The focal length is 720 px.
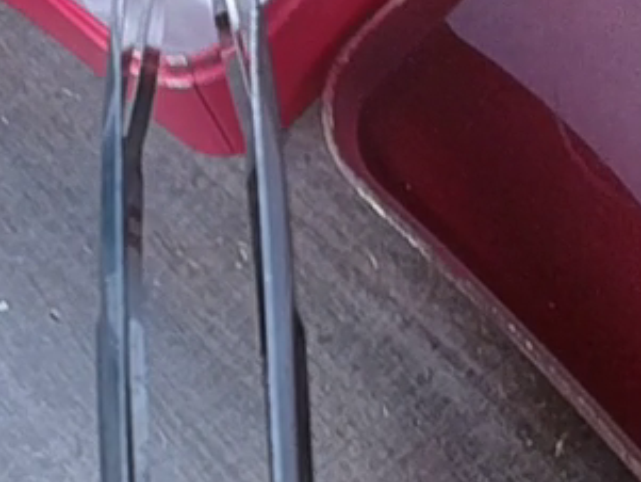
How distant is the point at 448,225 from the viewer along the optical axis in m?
0.195

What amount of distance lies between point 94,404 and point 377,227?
94 mm

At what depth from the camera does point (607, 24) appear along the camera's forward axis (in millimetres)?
204

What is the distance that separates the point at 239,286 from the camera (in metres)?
0.199

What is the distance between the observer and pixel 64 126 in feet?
0.696

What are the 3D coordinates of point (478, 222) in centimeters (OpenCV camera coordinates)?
(4.3, -0.5, 19.5)

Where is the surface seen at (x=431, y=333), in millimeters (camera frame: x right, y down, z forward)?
(30, 24, 193)

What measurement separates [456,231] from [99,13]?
117 millimetres

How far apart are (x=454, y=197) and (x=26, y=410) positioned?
137mm

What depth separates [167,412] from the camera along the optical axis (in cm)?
19.3

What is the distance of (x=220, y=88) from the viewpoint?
160mm

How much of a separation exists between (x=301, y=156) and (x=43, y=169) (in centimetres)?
7.9

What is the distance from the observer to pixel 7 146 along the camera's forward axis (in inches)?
8.36

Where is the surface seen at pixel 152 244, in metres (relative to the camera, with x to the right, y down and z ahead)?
(-0.048, 0.001, 0.203)

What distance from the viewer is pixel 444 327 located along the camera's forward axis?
19.3 centimetres

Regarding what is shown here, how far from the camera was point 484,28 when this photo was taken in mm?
206

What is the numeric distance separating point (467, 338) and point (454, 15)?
9.4cm

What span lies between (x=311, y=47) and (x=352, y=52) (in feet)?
0.056
